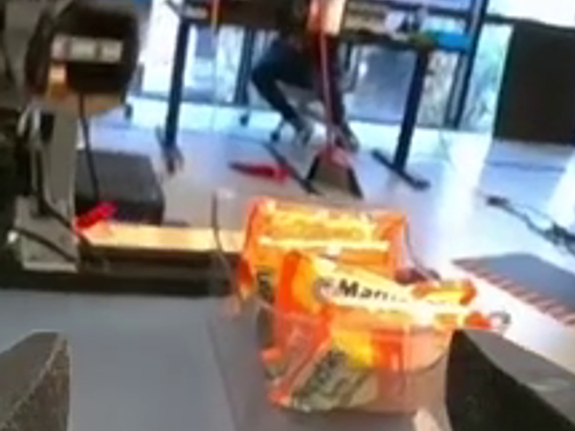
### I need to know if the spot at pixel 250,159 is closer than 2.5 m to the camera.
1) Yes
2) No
2

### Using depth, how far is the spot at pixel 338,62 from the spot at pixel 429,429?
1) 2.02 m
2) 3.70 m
2

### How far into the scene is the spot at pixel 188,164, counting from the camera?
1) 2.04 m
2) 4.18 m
2

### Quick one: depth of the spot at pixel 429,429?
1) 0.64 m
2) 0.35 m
1

